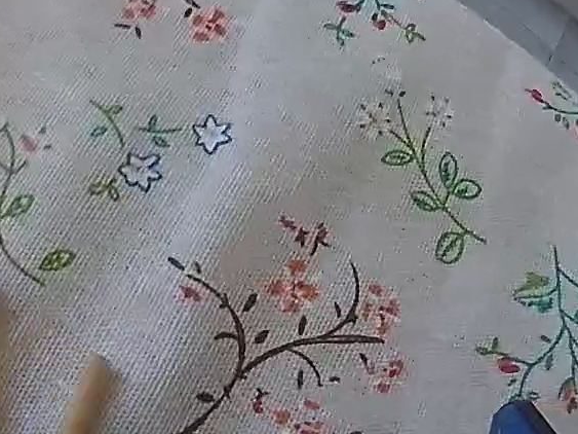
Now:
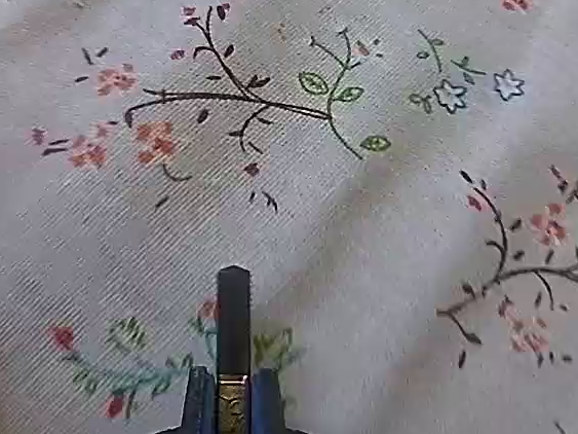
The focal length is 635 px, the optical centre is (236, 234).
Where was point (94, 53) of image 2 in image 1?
out of view
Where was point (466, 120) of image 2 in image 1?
[165, 194]
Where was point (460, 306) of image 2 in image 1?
[201, 420]
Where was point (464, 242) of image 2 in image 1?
[188, 343]
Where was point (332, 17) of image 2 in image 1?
out of view
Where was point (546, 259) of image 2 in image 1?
[299, 329]
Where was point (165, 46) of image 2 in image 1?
out of view
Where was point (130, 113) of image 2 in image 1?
out of view
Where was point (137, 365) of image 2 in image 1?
out of view
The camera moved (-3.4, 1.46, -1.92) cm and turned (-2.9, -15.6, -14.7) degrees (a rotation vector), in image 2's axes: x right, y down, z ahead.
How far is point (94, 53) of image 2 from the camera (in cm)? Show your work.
Same point in image 1: out of view, so can't triangulate
Depth by eye ≈ 15.2 cm
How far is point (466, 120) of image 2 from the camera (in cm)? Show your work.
Same point in image 1: (165, 194)
Lens distortion: too large to triangulate
Depth by eye ≈ 15.2 cm
